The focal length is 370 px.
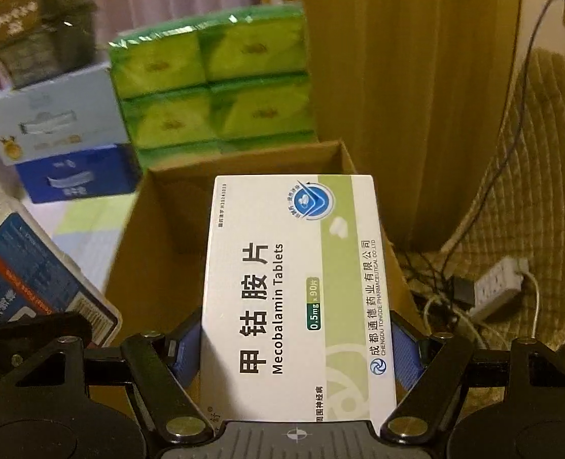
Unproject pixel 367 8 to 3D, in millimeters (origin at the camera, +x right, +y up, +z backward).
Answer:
(154, 407, -605)

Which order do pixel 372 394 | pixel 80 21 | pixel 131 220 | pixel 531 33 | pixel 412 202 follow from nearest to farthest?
pixel 372 394 → pixel 131 220 → pixel 80 21 → pixel 531 33 → pixel 412 202

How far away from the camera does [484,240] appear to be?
0.767 metres

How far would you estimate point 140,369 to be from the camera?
0.082 meters

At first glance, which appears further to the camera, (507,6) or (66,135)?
(507,6)

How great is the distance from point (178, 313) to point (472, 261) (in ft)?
2.229

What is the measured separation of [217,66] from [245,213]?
1.233 ft

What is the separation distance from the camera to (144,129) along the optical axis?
508mm

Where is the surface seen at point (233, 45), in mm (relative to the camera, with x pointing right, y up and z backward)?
(-63, 231, -438)

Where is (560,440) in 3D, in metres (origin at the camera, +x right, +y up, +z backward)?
(0.046, -0.036, -0.044)

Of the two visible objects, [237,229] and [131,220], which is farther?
[131,220]

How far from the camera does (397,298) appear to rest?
0.239 meters

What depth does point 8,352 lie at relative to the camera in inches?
3.80

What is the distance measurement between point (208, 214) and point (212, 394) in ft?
1.100

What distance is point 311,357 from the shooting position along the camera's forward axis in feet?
0.392

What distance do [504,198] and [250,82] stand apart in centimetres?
56.8

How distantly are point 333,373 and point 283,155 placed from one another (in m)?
0.305

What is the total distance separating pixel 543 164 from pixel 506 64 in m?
0.270

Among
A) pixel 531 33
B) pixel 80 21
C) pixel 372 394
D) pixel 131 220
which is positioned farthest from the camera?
pixel 531 33

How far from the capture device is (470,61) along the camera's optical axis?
681 mm

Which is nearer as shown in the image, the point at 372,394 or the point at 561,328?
the point at 372,394

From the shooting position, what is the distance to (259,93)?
1.555ft

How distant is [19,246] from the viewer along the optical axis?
0.111 m
